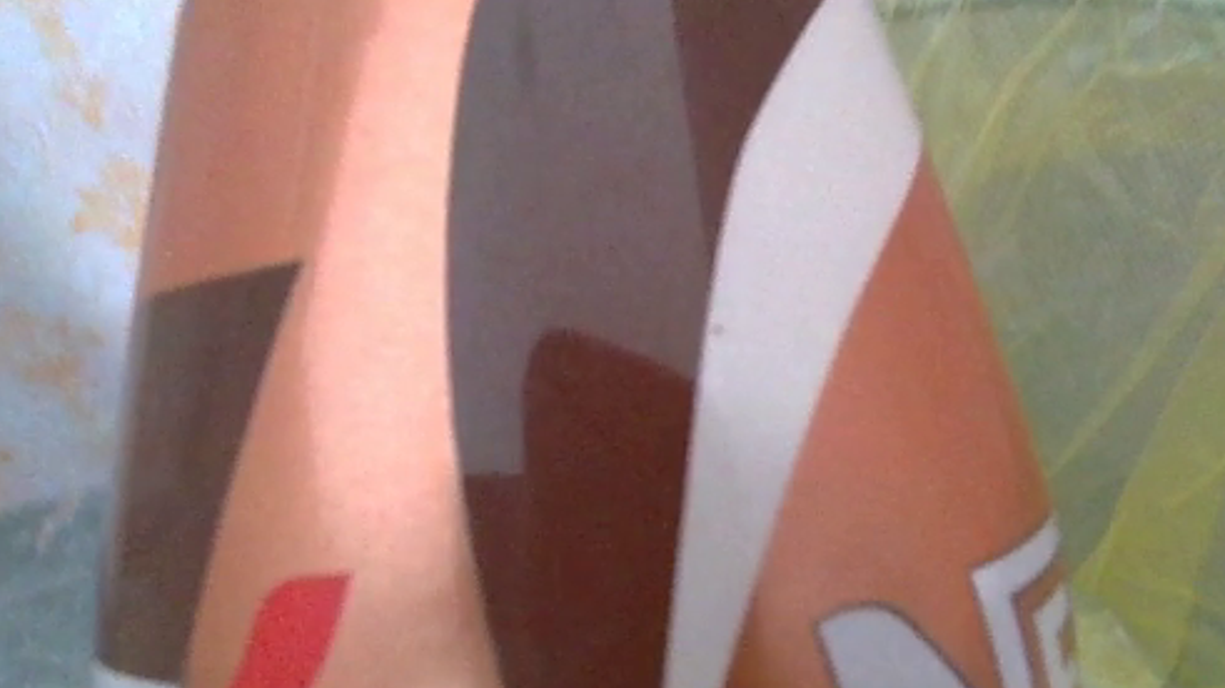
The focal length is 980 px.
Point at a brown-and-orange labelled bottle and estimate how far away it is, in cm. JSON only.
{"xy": [587, 626], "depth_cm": 4.6}
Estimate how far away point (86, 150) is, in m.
0.41
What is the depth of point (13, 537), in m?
0.51
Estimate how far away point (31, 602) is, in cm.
48.0
